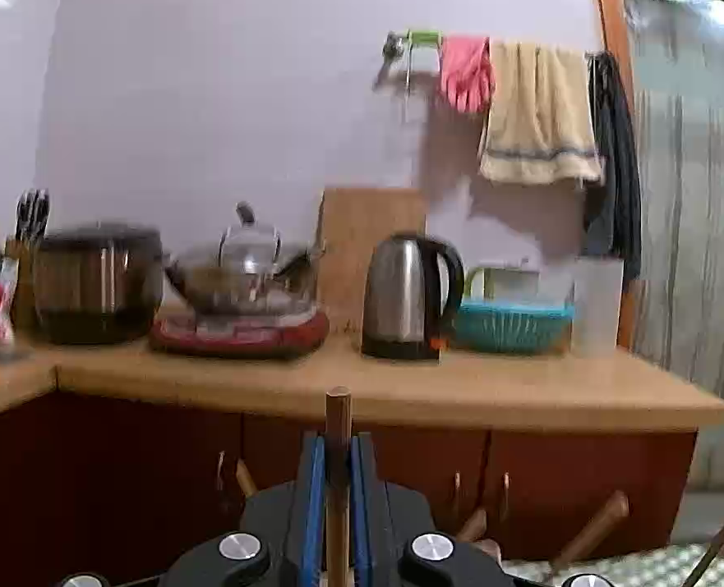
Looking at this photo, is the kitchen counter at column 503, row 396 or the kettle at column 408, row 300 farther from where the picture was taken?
kettle
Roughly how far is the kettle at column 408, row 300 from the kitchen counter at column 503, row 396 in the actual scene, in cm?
27
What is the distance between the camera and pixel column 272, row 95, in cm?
125
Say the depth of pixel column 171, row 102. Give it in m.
1.28
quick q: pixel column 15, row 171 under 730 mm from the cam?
No
